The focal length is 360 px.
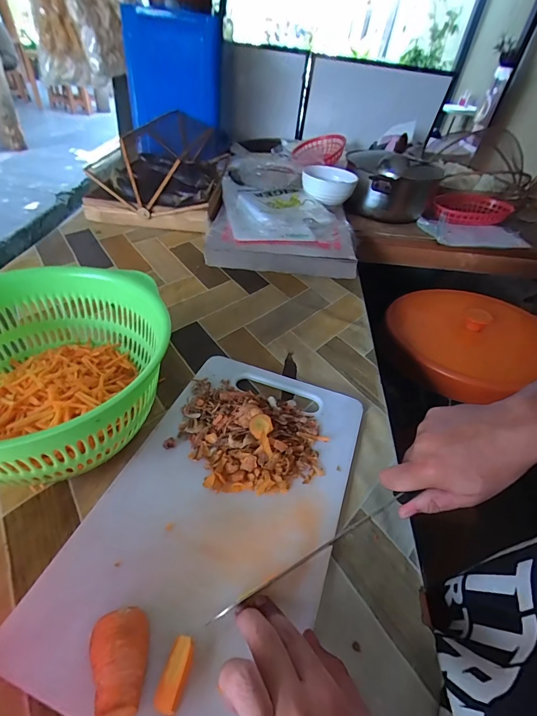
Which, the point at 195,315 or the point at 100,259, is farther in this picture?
the point at 100,259

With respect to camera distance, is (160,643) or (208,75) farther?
(208,75)

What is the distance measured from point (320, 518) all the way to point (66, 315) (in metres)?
0.339

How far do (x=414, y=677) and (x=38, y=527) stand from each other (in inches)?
12.07

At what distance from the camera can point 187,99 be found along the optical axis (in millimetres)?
897

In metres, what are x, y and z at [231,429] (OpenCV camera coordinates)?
(-0.038, 0.073, 0.363)

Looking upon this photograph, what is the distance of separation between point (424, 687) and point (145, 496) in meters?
0.247

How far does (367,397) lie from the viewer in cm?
43.8

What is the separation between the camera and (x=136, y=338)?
394 millimetres

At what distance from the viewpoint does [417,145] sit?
1.019 meters

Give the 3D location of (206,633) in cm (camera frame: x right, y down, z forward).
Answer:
(-4.3, 19.2, 24.8)

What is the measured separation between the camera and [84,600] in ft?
0.839

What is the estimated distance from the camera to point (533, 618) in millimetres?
215

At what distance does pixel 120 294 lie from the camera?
1.230 feet

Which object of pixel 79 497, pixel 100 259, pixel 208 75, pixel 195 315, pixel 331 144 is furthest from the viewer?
pixel 331 144

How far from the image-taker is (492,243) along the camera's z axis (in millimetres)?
837

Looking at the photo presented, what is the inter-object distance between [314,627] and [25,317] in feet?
1.299

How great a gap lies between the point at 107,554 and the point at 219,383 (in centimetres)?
20.4

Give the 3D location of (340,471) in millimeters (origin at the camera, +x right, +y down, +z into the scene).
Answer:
(71, 112, 351)

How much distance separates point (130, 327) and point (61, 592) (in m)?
0.243

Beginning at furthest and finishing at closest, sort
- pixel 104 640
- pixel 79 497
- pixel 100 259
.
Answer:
pixel 100 259 > pixel 79 497 > pixel 104 640

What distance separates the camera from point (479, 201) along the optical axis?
0.976 meters
